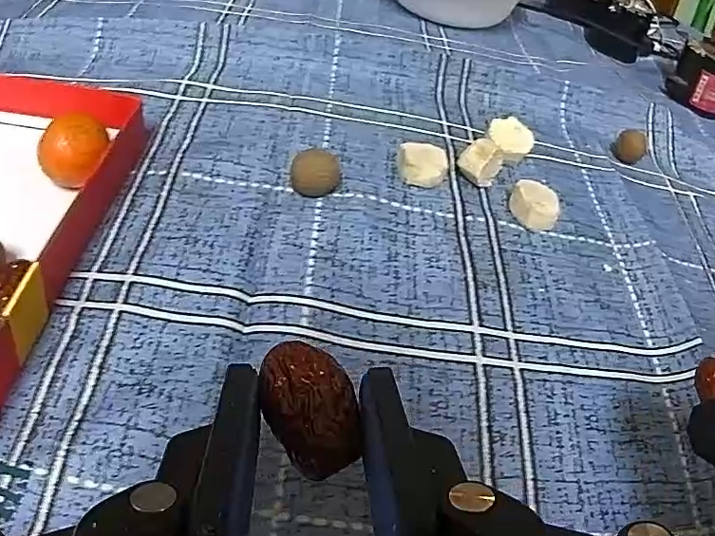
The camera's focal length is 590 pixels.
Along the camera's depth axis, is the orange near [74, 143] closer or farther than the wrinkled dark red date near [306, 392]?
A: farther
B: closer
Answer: A
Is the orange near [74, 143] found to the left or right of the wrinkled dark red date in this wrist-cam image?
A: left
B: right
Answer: A
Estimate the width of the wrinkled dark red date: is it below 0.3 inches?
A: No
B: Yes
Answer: A
